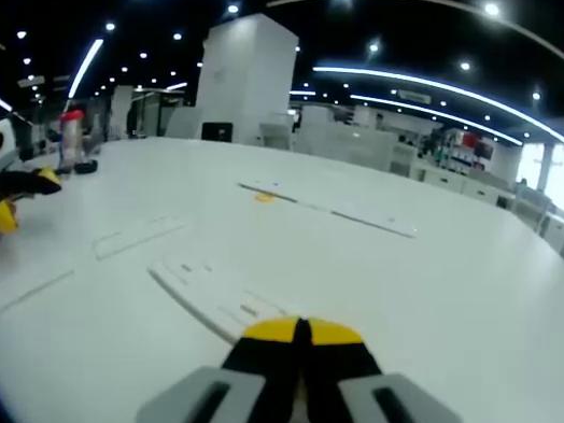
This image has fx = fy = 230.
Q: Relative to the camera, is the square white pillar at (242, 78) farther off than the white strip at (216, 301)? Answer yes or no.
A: yes
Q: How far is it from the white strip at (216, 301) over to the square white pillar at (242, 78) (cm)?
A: 301.0 centimetres
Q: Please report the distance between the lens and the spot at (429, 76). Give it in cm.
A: 331.8 centimetres
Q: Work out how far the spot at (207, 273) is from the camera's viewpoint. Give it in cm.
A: 15.8 centimetres
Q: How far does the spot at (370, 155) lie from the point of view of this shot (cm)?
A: 96.4 centimetres
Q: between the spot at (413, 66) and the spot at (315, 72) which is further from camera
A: the spot at (315, 72)
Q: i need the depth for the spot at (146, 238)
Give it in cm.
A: 19.2 centimetres
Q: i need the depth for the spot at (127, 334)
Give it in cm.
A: 9.3 centimetres
